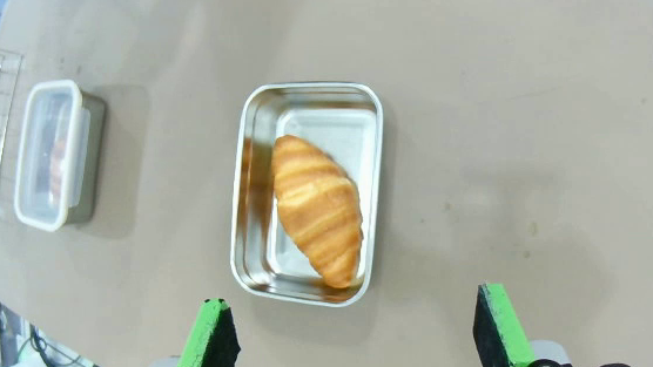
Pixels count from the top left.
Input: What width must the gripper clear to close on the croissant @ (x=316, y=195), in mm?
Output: Just about 69 millimeters.
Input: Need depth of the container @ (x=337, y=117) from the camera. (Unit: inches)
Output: Approximately 15.5 inches.
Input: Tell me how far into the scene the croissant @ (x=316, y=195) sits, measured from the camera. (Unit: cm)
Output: 34.9 centimeters from the camera.
